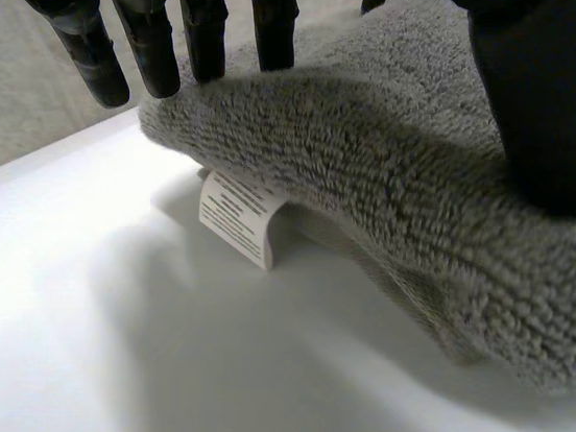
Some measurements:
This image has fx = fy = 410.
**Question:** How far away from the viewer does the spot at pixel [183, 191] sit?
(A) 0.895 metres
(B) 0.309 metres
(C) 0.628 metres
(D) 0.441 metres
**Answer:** (D) 0.441 metres

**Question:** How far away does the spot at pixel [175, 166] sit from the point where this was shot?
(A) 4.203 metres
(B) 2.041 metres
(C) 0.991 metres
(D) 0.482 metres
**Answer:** (D) 0.482 metres

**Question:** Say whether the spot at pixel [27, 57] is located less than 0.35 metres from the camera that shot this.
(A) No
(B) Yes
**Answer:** (A) No

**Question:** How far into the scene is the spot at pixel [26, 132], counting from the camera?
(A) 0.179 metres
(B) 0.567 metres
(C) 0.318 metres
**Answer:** (B) 0.567 metres

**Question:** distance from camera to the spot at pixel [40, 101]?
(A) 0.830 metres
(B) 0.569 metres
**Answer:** (B) 0.569 metres

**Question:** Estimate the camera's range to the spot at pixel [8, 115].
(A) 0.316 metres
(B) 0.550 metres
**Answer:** (B) 0.550 metres

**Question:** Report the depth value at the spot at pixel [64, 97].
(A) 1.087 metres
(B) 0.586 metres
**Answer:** (B) 0.586 metres

